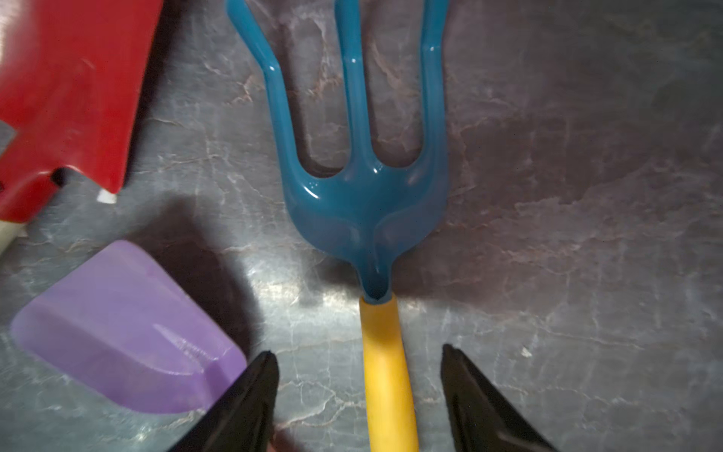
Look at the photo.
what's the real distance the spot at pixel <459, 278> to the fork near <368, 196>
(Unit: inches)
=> 2.4
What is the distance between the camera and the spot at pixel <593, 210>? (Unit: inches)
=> 4.6
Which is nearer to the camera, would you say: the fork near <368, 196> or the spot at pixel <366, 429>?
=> fork near <368, 196>
